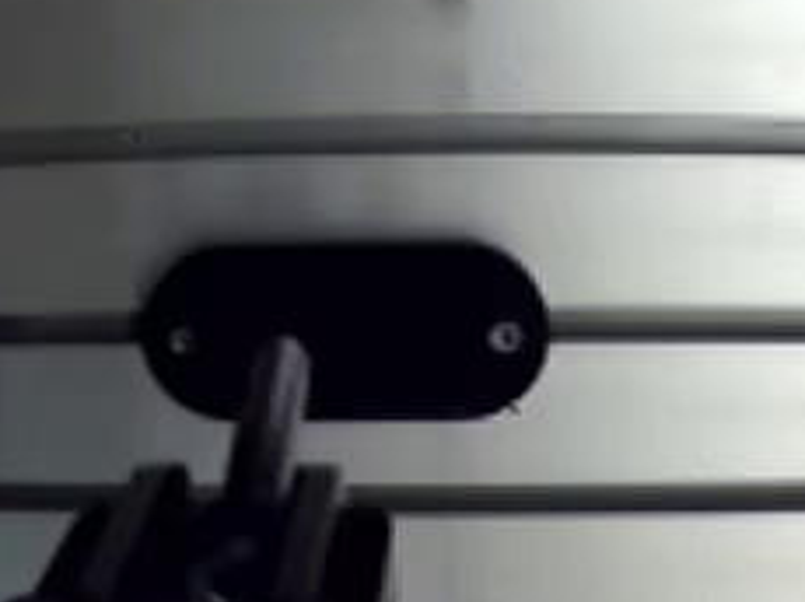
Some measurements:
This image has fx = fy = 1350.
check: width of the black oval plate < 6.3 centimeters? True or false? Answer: True.
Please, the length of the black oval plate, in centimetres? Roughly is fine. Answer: About 10 centimeters.
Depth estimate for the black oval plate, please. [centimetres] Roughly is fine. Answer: About 34 centimeters.
